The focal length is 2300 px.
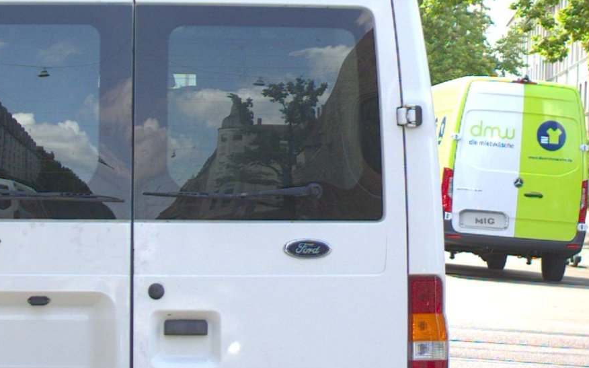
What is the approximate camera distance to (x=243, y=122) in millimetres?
9345

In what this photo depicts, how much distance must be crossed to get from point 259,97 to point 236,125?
0.68ft

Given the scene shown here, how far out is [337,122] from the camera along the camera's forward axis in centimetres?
934

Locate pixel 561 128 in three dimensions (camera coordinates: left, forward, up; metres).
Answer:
(-3.41, 29.53, 0.71)

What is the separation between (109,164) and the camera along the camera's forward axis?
9.18 metres

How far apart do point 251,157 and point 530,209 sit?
67.2 feet

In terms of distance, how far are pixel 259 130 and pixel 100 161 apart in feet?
2.13

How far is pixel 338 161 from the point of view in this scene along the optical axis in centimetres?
933

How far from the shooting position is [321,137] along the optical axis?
9.33 m

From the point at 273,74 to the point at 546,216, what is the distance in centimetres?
2048

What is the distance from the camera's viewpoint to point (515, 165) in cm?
2946

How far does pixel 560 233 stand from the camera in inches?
1161

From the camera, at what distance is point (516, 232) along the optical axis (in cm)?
2945

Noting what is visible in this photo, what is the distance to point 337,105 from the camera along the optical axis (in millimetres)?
9244

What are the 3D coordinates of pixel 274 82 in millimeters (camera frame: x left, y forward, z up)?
(80, 9316, 409)

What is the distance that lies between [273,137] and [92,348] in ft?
8.90

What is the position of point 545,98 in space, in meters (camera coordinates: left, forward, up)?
(-3.22, 29.54, 1.08)
